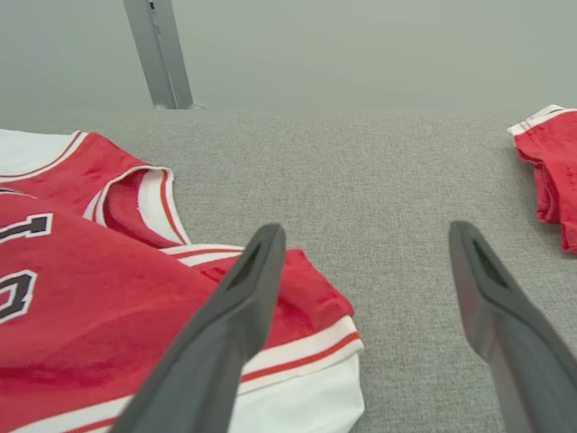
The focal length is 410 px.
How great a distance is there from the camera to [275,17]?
70.2 cm

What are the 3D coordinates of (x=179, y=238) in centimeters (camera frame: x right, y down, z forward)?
(-6.6, 1.3, 26.7)

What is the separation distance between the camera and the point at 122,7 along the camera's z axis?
72.3 cm

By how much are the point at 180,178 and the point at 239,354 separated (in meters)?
0.264

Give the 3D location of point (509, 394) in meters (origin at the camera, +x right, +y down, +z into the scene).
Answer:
(0.038, 0.031, 0.067)

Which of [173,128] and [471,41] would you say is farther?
[471,41]

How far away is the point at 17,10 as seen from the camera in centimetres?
73.8

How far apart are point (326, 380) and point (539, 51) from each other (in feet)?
2.521

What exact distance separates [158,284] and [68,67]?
735mm

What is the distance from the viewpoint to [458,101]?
29.87 inches

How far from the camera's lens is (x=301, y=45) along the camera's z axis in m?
0.725

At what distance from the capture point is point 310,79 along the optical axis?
30.03 inches

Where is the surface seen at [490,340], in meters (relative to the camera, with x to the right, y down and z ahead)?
(0.039, 0.024, 0.076)

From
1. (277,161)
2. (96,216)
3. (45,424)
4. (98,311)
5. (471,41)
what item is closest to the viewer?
(45,424)

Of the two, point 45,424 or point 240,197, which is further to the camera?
point 240,197

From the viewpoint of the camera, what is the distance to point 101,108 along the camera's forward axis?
2.749 ft

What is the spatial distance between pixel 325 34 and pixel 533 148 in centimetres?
50.3

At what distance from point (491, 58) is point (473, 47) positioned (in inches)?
1.68

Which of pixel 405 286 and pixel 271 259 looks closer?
pixel 271 259

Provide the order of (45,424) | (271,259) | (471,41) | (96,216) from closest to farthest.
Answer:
(271,259) → (45,424) → (96,216) → (471,41)

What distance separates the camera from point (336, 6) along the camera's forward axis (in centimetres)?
68.0

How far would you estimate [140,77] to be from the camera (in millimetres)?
794

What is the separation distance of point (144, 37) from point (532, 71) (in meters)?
0.708
